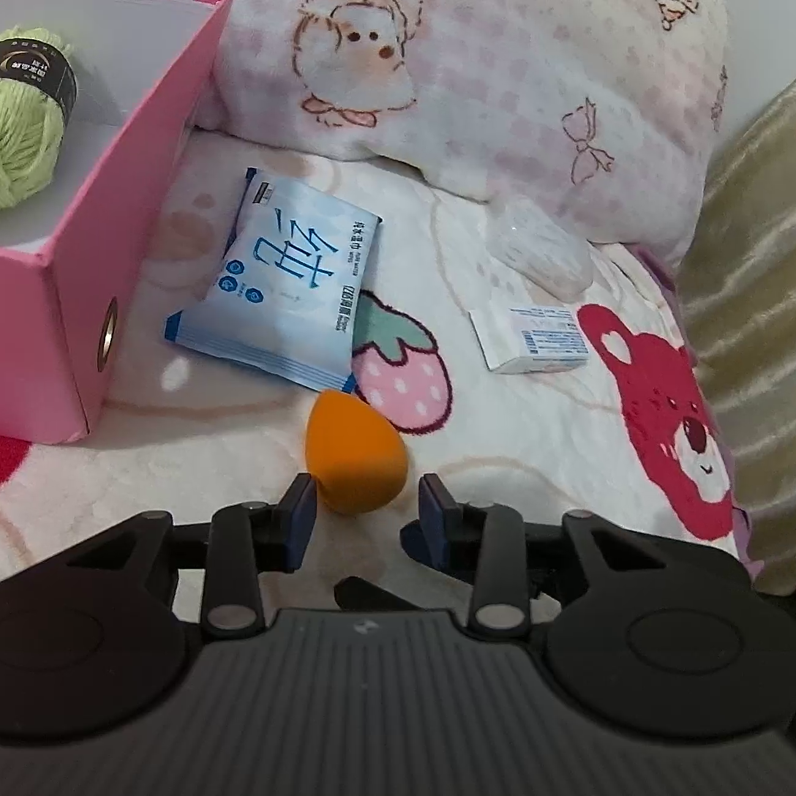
Q: which direction does the green yarn ball need to be dragged to reach the orange egg-shaped sponge, right or left?
A: right
Q: Does the orange egg-shaped sponge span less than 2.9 inches in width? (Y/N)
A: Y
Q: Judging by the image, which way, down or up, should the green yarn ball go to reach the orange egg-shaped sponge?
A: down
